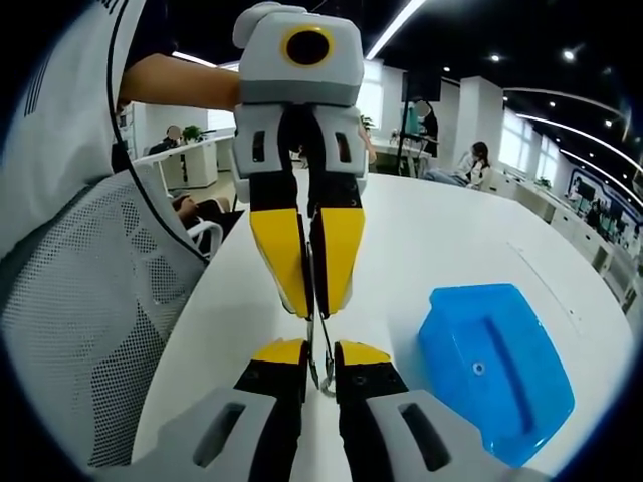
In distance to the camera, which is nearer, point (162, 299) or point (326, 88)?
point (326, 88)

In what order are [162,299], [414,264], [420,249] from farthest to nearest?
[420,249]
[414,264]
[162,299]

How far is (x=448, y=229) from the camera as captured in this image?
1.248 feet

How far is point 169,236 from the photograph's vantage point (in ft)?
0.691

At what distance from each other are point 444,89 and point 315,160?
5.100 metres

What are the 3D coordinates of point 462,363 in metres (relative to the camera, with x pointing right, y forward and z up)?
(0.093, 0.103, -0.078)

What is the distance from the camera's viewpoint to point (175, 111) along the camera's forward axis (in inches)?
120.00

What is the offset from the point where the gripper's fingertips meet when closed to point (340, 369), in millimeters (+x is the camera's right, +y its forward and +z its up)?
(3, -45, 9)

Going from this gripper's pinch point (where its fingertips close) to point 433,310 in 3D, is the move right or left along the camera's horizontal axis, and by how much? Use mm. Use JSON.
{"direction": "right", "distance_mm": 87}

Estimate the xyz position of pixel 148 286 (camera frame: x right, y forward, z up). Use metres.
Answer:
(-0.199, 0.178, -0.046)

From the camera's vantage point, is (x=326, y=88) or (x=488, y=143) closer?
(x=326, y=88)

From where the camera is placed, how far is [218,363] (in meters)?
0.143

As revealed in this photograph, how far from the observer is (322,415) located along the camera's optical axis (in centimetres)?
11.7

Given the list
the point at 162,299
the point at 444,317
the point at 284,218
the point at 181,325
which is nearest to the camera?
the point at 284,218

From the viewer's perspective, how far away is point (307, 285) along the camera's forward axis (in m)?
0.089

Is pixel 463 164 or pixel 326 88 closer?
pixel 326 88

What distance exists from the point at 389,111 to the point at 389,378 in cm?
457.8

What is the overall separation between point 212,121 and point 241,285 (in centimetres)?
502.6

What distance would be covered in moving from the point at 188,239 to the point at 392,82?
4.703 metres

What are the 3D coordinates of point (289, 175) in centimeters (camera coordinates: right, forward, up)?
(-1.6, 9.9, 3.5)

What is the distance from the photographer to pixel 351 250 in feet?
0.303

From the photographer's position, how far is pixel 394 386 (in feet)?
0.204

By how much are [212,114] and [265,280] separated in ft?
16.586

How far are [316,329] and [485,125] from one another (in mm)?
4529

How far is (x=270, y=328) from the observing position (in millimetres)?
181

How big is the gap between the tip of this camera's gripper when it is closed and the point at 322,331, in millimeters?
61

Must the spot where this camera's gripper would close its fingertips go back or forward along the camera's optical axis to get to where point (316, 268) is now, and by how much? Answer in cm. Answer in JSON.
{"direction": "back", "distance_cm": 3.0}
